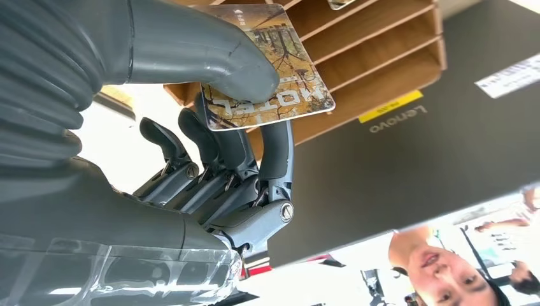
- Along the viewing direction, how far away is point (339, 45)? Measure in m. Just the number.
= 0.21
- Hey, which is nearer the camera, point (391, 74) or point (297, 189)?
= point (391, 74)
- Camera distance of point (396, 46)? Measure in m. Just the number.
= 0.22
